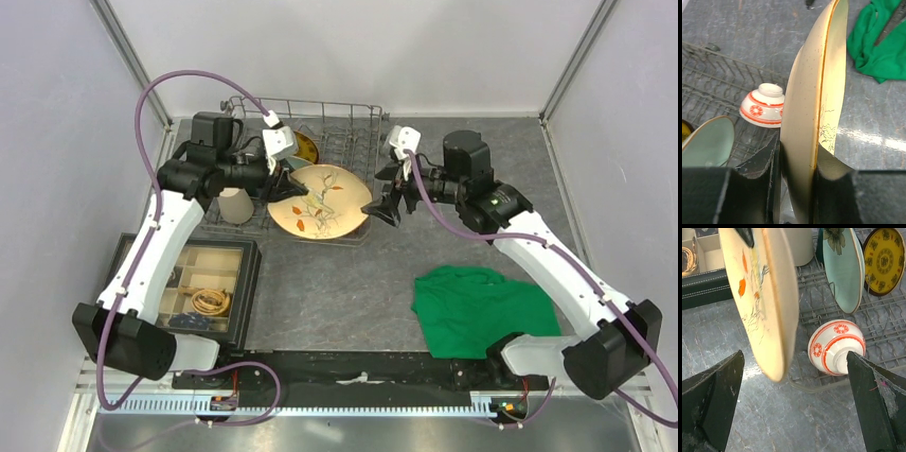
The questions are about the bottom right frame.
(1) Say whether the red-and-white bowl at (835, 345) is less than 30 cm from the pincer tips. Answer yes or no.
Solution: Yes.
